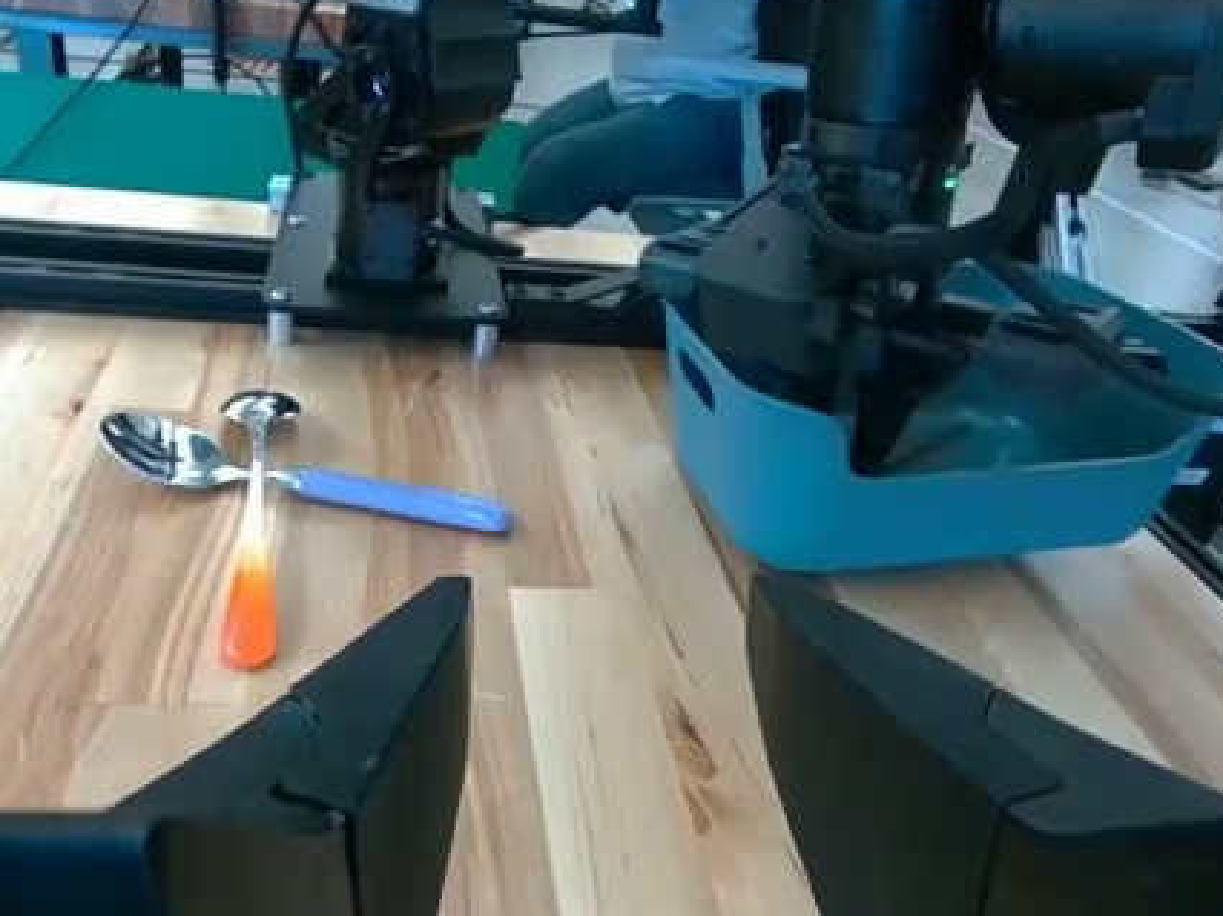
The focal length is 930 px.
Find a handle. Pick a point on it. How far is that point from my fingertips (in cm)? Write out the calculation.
Where the fingertips would meet: pixel (620, 621), depth ~ 11.0 cm
Handle: pixel (475, 512), depth ~ 37.2 cm
Forward = object depth - fingertip depth = 37.2 - 11.0 = 26.2 cm
Right of the fingertips ~ -3.4 cm
Down from the fingertips ~ 0.3 cm
Total distance = sqrt(forward**2 + right**2 + down**2) = sqrt(26.2**2 + (-3.4)**2 + 0.3**2) = 26.4 cm
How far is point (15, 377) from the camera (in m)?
0.422
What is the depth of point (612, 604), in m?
0.349
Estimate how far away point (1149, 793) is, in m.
0.059
